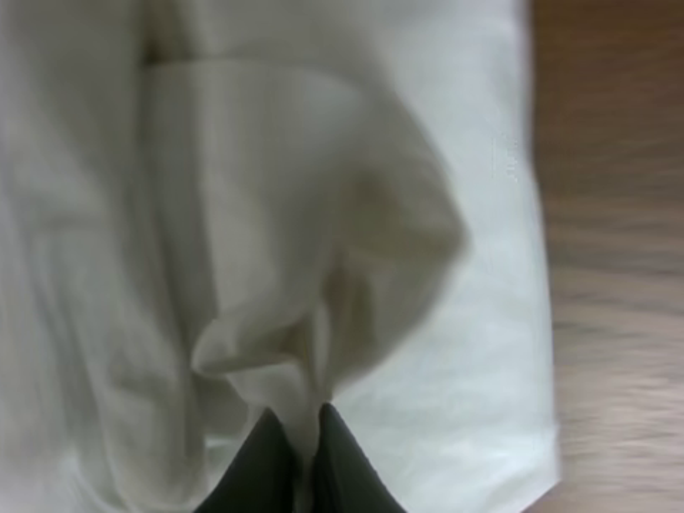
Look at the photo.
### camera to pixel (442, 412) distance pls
The distance from the camera to pixel (442, 412) is 14.0 cm.

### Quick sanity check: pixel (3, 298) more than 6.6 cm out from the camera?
yes

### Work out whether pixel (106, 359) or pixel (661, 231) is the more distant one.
Checking pixel (106, 359) against pixel (661, 231), the farther from the camera turns out to be pixel (106, 359).

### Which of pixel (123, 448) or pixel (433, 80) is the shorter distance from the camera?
Measured from the camera, the closer of pixel (123, 448) and pixel (433, 80) is pixel (433, 80).

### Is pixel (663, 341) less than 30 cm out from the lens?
yes

